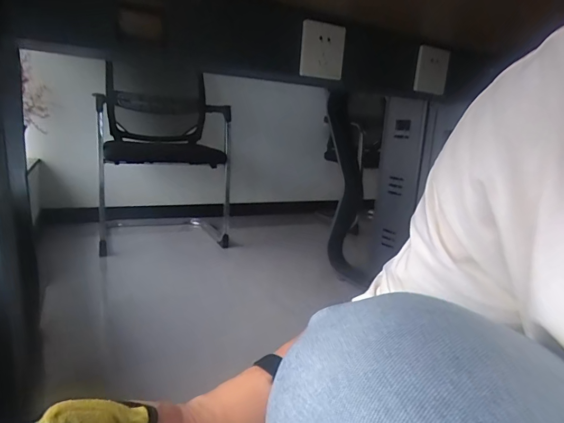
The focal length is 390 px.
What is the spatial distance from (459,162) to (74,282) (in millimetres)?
1981

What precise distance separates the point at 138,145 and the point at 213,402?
6.122ft

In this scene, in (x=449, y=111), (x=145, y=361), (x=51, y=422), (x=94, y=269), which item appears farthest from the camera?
(x=145, y=361)

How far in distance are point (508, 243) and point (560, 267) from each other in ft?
0.142

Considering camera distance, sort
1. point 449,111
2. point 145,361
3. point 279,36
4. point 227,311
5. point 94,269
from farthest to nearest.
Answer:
point 227,311 → point 145,361 → point 94,269 → point 449,111 → point 279,36

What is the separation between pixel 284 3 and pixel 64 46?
0.332 meters

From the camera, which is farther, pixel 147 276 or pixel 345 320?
pixel 147 276

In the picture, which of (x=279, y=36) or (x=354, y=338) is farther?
(x=279, y=36)

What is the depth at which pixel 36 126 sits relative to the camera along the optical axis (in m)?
1.783

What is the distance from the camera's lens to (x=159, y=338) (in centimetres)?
218.6

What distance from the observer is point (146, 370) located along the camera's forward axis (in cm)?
213.6

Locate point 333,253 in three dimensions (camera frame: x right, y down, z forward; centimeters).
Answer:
(19.5, 16.0, 149.1)

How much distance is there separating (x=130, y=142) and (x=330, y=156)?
120.9 cm

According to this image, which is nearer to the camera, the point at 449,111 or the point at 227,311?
the point at 449,111

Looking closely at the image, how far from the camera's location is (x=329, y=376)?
0.173 m

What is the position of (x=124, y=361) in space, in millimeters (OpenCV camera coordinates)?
(-834, 794, 2070)

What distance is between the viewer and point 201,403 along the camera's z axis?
0.353m

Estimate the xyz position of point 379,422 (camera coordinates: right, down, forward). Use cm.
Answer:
(3.8, 8.1, 15.1)

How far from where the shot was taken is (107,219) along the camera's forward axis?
2093 millimetres

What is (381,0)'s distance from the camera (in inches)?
32.59

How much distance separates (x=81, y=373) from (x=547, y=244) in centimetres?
219.3

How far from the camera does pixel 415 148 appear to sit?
1242mm

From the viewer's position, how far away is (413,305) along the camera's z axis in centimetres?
19.0
